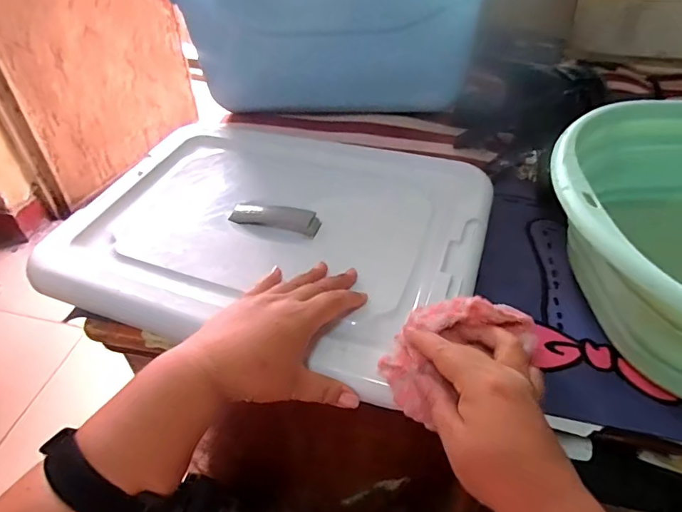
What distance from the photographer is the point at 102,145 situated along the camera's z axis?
1768mm

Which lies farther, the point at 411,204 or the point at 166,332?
the point at 411,204

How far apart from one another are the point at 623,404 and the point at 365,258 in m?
0.255

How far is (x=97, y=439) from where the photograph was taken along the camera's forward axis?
28.6 centimetres

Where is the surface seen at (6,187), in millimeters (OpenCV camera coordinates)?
(-1039, -214, 1465)

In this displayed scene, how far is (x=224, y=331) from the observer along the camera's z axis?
344 millimetres

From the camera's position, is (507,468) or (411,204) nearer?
(507,468)

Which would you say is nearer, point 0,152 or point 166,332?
point 166,332

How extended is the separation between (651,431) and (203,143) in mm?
568

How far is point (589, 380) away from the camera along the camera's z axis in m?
0.390

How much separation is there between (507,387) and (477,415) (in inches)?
1.10

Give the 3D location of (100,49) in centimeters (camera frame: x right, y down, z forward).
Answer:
(-85.5, -73.4, 167.8)

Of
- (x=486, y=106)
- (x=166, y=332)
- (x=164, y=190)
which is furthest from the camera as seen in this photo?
(x=486, y=106)

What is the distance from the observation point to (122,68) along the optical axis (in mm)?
1771

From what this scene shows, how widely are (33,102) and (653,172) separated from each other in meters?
1.705

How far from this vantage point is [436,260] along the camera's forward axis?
46.3cm

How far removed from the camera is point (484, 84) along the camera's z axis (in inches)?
26.54

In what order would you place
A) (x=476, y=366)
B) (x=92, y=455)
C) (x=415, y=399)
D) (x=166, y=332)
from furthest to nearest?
(x=166, y=332) > (x=415, y=399) > (x=476, y=366) > (x=92, y=455)

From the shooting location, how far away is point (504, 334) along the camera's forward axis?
1.189ft

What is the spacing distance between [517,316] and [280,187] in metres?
0.314

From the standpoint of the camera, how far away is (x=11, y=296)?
4.687 feet

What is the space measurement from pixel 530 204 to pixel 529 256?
9.4cm

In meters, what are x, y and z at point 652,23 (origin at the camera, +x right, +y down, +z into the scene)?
(0.430, -0.320, 0.651)
